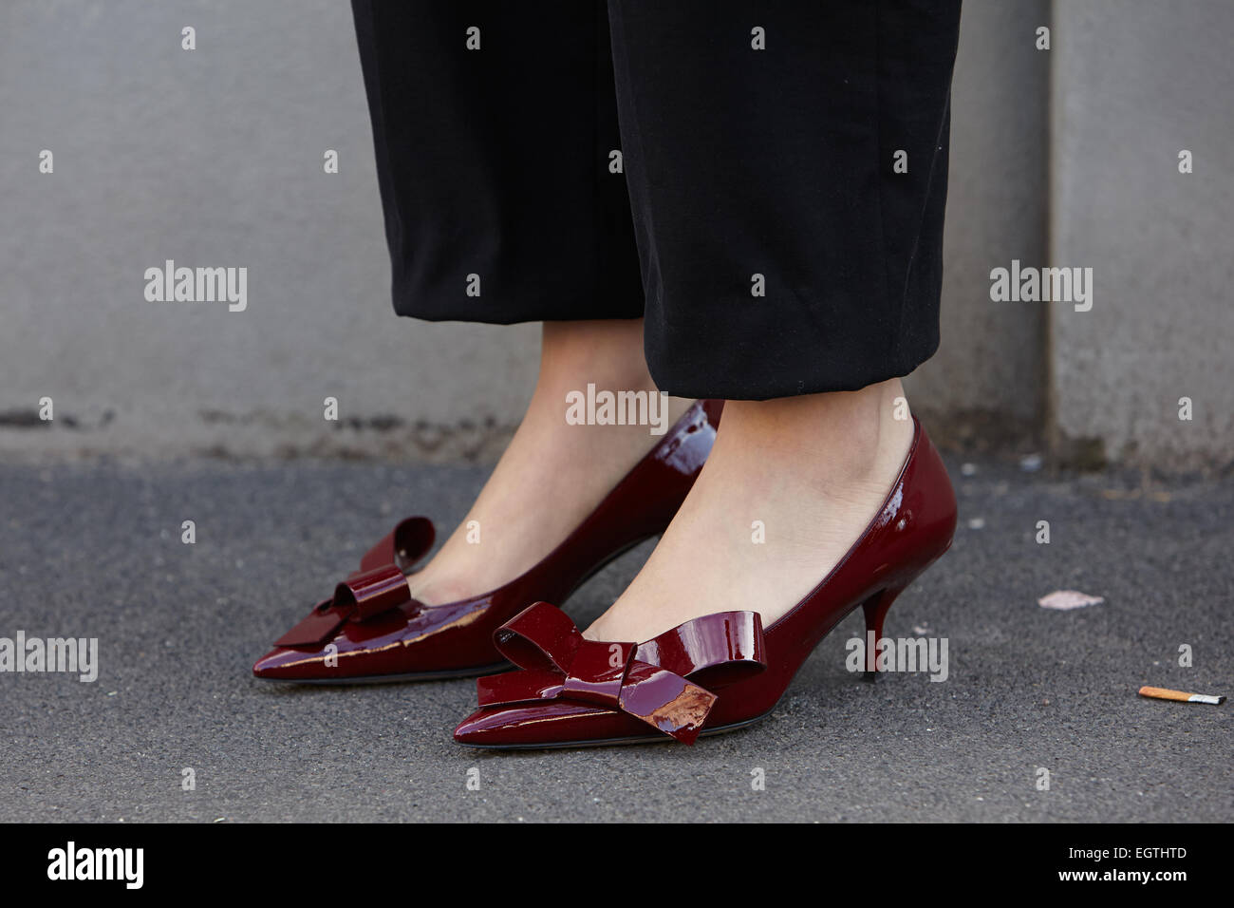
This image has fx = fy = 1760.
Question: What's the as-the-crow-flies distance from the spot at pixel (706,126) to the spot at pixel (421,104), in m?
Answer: Roughly 0.196 m.

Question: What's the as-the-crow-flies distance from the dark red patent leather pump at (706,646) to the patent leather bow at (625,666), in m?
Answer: Roughly 0.037 m.

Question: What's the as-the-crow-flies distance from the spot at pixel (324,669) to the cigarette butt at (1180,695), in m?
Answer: Roughly 0.413 m.

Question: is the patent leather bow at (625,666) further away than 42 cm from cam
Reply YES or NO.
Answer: YES

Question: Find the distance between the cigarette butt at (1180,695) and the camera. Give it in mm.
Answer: That's 831 mm.

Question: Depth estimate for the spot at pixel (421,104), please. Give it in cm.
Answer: About 87.5 cm.

